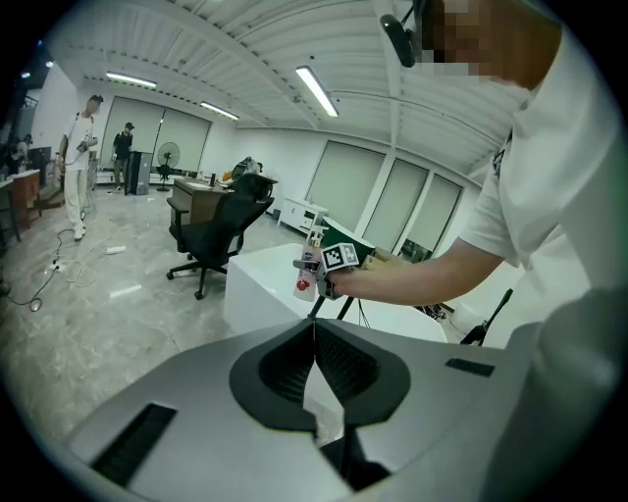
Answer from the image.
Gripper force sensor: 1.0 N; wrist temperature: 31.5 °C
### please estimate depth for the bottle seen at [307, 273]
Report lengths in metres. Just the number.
0.47

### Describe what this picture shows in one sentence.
A fisheye view past a gripper shows a person in a white shirt reaching over a white table toward a bottle, in a bright office with a black chair, a desk and other people in the background.

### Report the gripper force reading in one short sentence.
The gripper force reading is 1.0 N.

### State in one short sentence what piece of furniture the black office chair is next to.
The black office chair is next to a desk.

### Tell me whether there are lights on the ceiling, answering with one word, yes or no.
Yes

